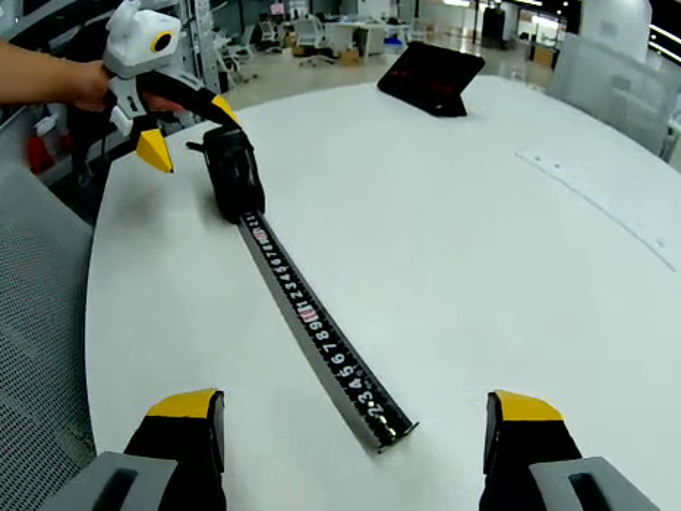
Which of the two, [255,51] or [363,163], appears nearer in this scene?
[363,163]

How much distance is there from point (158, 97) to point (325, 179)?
9.06 inches

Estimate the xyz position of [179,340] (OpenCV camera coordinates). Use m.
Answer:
(-0.122, 0.065, 0.206)

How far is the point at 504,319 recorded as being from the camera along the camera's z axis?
0.682 feet

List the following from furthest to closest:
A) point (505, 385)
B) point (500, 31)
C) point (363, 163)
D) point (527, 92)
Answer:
point (500, 31) > point (527, 92) > point (363, 163) > point (505, 385)

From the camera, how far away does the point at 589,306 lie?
0.674 ft

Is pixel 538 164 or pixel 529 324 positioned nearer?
pixel 529 324

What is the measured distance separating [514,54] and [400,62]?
18.098ft

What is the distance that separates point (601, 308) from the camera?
202mm

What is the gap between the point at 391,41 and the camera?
393.9 cm

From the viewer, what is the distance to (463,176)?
0.34 meters

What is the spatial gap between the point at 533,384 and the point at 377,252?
165 mm

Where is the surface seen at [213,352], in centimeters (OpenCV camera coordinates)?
(-9.1, 6.9, 20.0)

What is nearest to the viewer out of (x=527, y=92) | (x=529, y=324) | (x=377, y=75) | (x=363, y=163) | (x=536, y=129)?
(x=529, y=324)

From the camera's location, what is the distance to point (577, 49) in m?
0.67

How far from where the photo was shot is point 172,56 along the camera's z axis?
26.2 centimetres

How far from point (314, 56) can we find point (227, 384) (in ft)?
15.96

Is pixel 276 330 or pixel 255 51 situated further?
pixel 255 51

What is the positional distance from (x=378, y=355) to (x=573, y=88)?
1.17m

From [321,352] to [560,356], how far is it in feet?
0.57

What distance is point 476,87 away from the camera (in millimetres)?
642

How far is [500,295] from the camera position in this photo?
0.734ft

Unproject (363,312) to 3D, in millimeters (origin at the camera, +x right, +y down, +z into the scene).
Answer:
(17, 42, 222)
